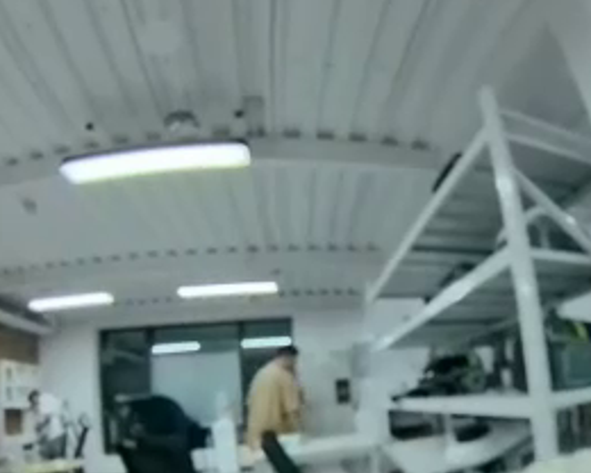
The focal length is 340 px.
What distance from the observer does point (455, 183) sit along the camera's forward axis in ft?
3.990

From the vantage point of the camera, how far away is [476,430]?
45.07 inches

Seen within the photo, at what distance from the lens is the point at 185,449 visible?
1.067 m

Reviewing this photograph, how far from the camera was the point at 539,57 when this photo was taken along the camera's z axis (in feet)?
5.676

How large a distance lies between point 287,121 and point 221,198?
1191 mm

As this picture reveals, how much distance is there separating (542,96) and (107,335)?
19.711 feet

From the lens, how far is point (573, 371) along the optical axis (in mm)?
732

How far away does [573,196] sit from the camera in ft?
3.920

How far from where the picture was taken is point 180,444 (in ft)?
3.520

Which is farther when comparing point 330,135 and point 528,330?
point 330,135

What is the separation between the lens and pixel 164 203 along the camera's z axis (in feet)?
11.470

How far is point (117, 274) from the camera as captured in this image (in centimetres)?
446.2

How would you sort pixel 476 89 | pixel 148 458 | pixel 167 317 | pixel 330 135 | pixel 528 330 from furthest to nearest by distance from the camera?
pixel 167 317 → pixel 330 135 → pixel 476 89 → pixel 148 458 → pixel 528 330

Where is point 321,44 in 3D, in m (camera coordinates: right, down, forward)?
(0.088, -1.081, 1.975)

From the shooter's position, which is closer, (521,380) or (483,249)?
(521,380)

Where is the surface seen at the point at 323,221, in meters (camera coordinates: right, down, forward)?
(0.297, -0.163, 3.843)

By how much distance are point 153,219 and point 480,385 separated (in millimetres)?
3424

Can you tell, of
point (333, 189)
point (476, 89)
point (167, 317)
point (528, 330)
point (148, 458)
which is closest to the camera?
point (528, 330)

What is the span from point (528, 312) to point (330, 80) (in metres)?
1.924

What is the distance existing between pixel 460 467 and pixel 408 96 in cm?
221.6

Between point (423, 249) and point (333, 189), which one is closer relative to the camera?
point (423, 249)

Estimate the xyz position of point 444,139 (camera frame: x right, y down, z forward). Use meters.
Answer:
(1.077, -0.797, 2.547)

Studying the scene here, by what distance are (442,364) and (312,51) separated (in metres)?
1.951
